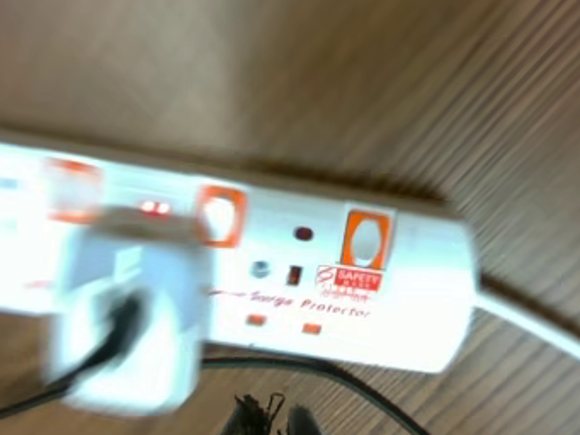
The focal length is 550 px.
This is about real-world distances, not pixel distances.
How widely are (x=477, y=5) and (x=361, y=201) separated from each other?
0.249 ft

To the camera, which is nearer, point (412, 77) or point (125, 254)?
point (125, 254)

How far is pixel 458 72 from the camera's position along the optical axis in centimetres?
19.5

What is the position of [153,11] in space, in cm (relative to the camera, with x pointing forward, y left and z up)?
(18.4, 4.5, 6.9)

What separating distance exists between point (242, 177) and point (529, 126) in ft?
0.351

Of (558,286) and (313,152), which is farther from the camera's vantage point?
(558,286)

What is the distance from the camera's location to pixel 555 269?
0.227m

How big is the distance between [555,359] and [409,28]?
0.160 metres

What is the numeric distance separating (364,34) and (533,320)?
13.7 cm

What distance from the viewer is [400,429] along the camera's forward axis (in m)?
0.261

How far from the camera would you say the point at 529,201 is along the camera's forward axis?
0.215 m

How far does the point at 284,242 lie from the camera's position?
0.629ft

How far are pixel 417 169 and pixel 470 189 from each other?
2.3cm

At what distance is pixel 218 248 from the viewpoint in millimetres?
191

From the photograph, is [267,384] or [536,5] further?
[267,384]

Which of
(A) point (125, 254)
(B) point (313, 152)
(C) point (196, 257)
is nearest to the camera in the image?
(A) point (125, 254)

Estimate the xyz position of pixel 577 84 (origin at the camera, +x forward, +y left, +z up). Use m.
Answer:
(0.198, -0.102, 0.047)

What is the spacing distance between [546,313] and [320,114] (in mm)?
131

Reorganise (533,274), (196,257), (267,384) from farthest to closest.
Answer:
(267,384)
(533,274)
(196,257)

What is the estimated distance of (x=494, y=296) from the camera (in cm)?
22.7

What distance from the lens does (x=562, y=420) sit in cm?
25.9

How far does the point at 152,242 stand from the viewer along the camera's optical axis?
0.544 feet

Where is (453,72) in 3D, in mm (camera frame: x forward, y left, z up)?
(195, -57, 51)
